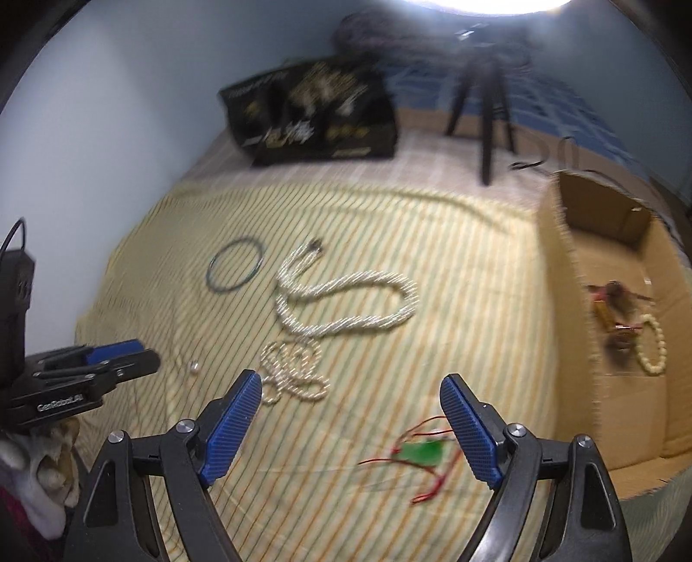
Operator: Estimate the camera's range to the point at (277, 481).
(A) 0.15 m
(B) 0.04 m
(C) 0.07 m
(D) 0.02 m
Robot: A
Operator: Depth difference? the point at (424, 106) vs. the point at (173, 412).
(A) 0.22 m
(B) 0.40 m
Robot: A
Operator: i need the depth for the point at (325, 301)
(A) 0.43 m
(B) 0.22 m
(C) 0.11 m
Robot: B
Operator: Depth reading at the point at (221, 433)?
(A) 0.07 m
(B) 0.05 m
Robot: A
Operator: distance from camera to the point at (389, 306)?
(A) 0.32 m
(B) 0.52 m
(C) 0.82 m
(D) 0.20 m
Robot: D
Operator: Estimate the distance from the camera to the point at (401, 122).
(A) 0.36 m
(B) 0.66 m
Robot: A
